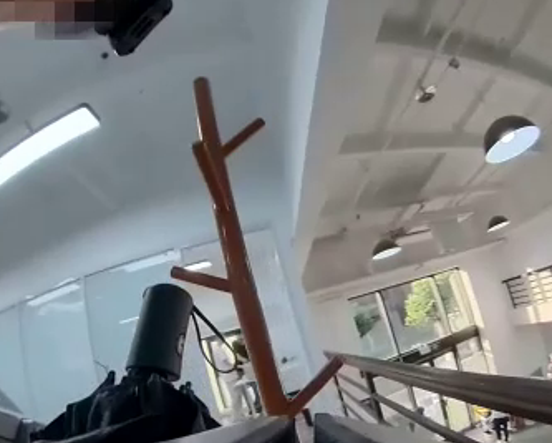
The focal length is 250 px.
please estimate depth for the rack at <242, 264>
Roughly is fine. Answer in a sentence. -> The rack at <242, 264> is at a depth of 33 centimeters.
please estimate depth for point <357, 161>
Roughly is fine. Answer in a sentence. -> Point <357, 161> is at a depth of 366 centimeters.
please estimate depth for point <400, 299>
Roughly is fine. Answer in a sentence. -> Point <400, 299> is at a depth of 529 centimeters.
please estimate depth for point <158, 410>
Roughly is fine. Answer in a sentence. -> Point <158, 410> is at a depth of 11 centimeters.
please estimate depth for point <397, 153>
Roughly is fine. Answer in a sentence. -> Point <397, 153> is at a depth of 361 centimeters.
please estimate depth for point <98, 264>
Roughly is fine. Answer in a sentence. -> Point <98, 264> is at a depth of 241 centimeters.
